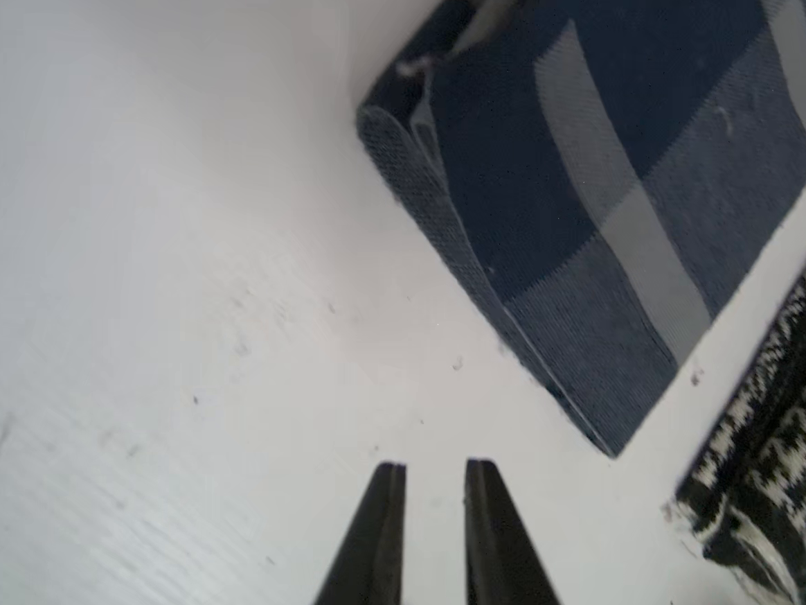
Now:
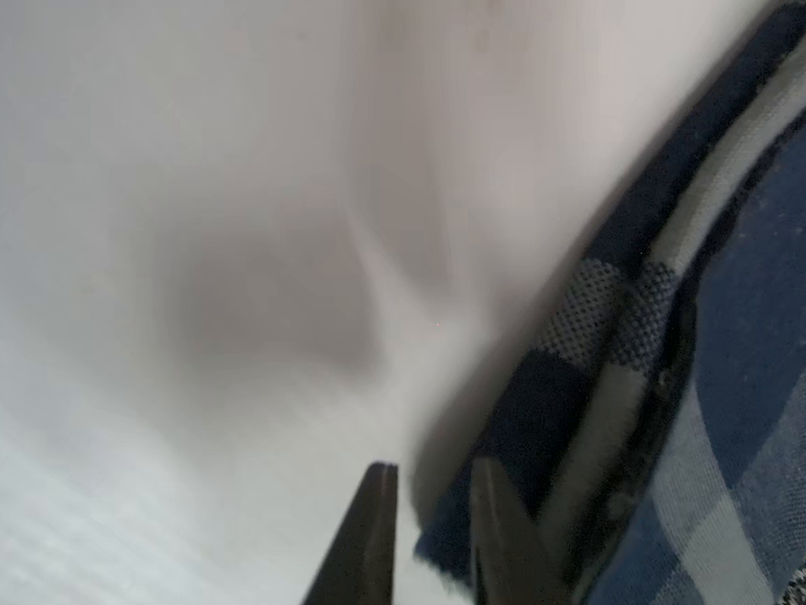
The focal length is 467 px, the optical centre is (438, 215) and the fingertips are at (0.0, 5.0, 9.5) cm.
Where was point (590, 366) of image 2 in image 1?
out of view
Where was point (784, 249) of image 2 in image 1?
out of view
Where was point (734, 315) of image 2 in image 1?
[612, 4]
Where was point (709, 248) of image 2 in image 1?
out of view
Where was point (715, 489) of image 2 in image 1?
[625, 174]
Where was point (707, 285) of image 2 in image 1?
out of view
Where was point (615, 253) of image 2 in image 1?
out of view
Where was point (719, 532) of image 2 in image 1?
[637, 219]
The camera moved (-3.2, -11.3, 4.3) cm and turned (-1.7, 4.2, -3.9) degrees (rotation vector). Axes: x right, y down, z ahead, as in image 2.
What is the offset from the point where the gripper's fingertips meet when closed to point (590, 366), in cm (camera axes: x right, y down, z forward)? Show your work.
Match in image 1: out of view, so can't triangulate
Depth ≈ 12.3 cm
Right of the camera ≈ 4.0 cm
Down from the camera ≈ 3.7 cm
From the fingertips = (right, down, depth) - fingertips = (4.0, 3.7, 12.3) - (0.0, 5.0, 9.5) = (4.0, -1.3, 2.8) cm
If I closed now, would that point be between the fingertips? no
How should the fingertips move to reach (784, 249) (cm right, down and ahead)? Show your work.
Match in image 1: out of view, so can't triangulate
Depth ≈ 16.0 cm
Right of the camera = (x - centre x) · depth / focal length = (784 - 438) · 16.0 / 467 = 11.9 cm
Down from the camera = (y - centre y) · depth / focal length = (249 - 215) · 16.0 / 467 = 1.2 cm
From the fingertips = (right, down, depth) - fingertips = (11.9, 1.2, 16.0) - (0.0, 5.0, 9.5) = (11.9, -3.8, 6.5) cm
If I closed now, would that point be between the fingertips? no
